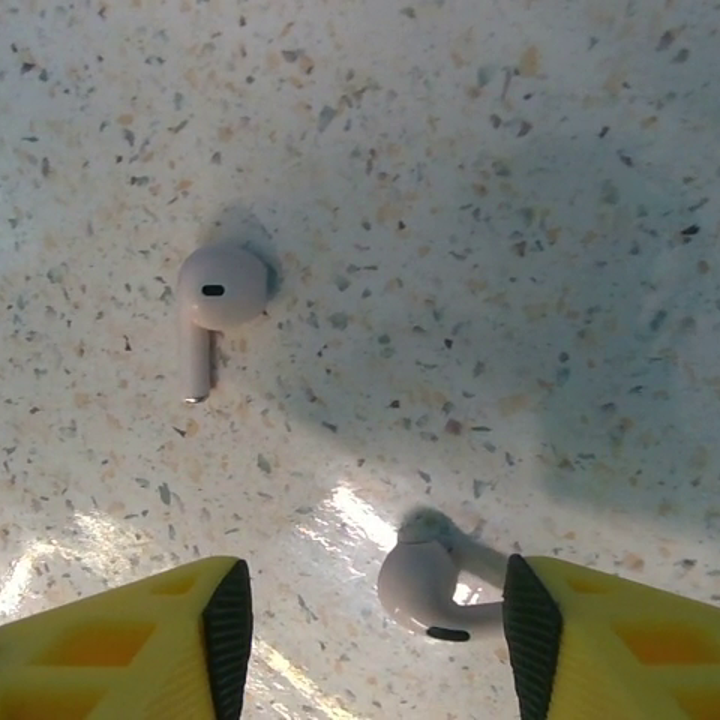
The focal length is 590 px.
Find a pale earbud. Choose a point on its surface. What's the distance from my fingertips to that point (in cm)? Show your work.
Where the fingertips would meet: at (376, 584), depth ≈ 9.3 cm
Pale earbud: at (417, 573), depth ≈ 11.0 cm
Ahead = object depth - fingertip depth = 11.0 - 9.3 = 1.7 cm
Right of the fingertips ≈ 0.8 cm
Down from the fingertips ≈ 0.4 cm
Straight-line distance = sqrt(ahead^2 + right^2 + down^2) = sqrt(1.7^2 + 0.8^2 + 0.4^2) = 1.9 cm
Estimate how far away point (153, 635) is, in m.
0.07
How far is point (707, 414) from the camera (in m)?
0.10
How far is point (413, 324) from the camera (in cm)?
10.7
